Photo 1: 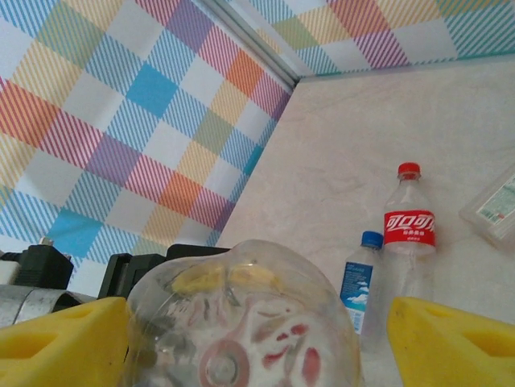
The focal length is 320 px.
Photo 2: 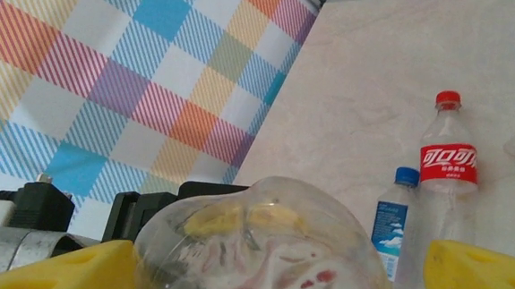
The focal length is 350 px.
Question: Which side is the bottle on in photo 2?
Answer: right

